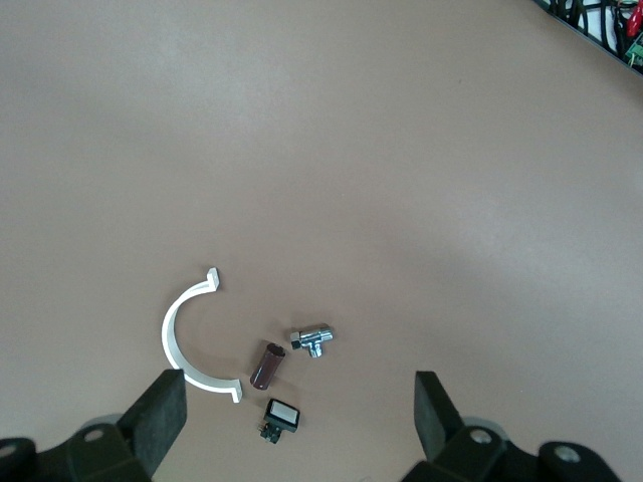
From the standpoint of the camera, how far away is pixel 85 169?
1.677ft

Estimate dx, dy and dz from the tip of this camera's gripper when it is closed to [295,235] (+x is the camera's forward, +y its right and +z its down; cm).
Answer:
(36.5, -2.9, -7.6)

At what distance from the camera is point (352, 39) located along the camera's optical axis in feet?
1.556

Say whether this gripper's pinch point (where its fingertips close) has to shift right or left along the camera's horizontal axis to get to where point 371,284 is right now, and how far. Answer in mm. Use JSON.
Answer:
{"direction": "right", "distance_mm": 75}

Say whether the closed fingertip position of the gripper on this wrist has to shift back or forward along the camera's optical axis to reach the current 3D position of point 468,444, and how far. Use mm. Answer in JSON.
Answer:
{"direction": "back", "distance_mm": 62}

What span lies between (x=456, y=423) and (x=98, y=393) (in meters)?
0.628

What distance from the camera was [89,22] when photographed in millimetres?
472

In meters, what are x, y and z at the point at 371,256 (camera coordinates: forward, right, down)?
(0.535, 0.064, 0.015)

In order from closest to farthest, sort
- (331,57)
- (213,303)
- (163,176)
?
(331,57)
(163,176)
(213,303)

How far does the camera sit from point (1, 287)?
0.548 meters

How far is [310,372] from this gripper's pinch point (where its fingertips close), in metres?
0.430

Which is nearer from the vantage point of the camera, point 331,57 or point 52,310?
point 331,57

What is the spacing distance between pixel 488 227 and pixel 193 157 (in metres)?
0.404

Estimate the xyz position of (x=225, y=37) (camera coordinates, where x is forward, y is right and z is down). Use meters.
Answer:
(0.475, -0.122, -0.255)

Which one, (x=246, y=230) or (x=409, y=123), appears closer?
(x=409, y=123)

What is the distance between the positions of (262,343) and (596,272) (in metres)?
0.481

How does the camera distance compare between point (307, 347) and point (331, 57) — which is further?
point (307, 347)

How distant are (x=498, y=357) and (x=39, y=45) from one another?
0.740 meters

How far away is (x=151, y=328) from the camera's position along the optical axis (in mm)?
561

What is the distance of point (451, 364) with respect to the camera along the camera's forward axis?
0.571 meters

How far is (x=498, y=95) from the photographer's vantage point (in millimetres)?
488

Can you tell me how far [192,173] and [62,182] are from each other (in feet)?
0.576

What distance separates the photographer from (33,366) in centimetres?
57.5

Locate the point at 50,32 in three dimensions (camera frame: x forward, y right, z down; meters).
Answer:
(0.474, -0.336, -0.261)

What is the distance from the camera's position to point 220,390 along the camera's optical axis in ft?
1.841

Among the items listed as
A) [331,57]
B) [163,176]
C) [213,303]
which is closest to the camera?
[331,57]

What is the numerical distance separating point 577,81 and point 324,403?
1.822 ft
